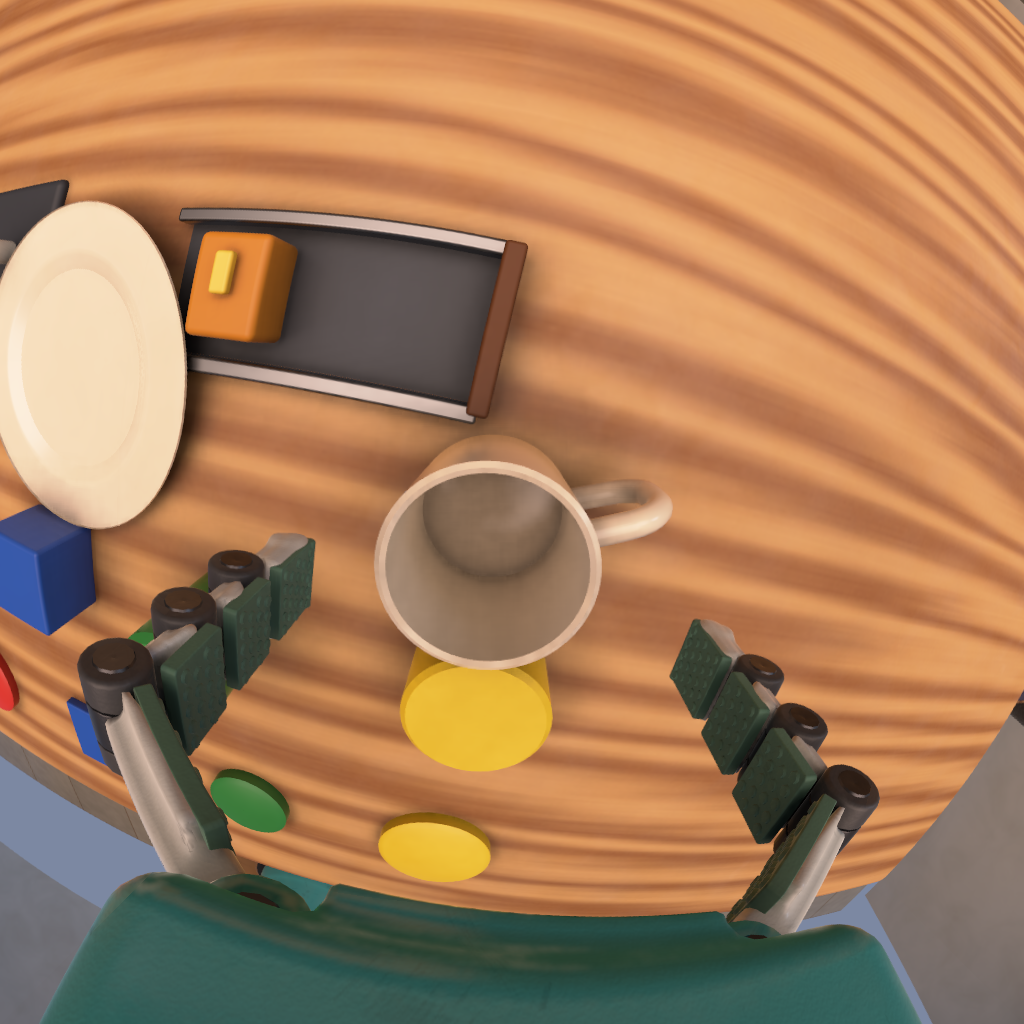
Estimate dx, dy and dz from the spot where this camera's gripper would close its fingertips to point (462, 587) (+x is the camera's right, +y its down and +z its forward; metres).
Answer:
(-0.021, 0.005, 0.089)

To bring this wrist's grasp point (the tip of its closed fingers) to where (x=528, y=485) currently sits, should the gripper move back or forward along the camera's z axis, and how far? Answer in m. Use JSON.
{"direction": "forward", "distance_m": 0.094}

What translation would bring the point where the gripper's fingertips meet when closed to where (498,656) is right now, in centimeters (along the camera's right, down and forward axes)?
(-0.2, 2.4, 4.0)

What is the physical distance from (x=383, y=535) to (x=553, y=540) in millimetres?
104

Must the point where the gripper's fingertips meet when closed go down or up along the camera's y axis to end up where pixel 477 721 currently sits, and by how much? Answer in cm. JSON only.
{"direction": "down", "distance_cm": 7.2}

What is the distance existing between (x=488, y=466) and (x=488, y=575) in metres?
0.104

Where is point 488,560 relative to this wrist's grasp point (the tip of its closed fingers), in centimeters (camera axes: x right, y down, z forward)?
(-0.9, -0.6, 10.4)

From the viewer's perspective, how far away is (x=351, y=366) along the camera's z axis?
22.8cm

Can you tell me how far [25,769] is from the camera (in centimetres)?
165.5

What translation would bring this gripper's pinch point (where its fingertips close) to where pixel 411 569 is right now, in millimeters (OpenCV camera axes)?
(-39, -7, 60)

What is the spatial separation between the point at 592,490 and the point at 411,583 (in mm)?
89

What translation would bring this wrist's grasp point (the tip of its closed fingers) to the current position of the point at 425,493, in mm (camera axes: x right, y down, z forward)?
(-39, -40, 94)

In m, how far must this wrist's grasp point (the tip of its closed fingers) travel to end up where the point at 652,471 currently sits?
0.133

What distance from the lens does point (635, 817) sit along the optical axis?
32.1 cm

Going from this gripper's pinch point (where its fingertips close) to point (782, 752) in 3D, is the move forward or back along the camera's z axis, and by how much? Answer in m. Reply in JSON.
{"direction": "back", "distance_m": 0.057}

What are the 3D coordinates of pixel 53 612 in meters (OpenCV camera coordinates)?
(-0.286, 0.063, 0.216)

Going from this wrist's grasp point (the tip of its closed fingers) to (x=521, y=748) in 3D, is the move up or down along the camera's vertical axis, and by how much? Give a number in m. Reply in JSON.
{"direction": "down", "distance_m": 0.090}

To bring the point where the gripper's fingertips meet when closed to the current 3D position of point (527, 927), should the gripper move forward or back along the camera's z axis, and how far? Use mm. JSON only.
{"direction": "back", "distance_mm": 109}

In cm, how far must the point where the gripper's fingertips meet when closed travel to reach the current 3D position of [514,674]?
8.9

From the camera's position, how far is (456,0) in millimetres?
167
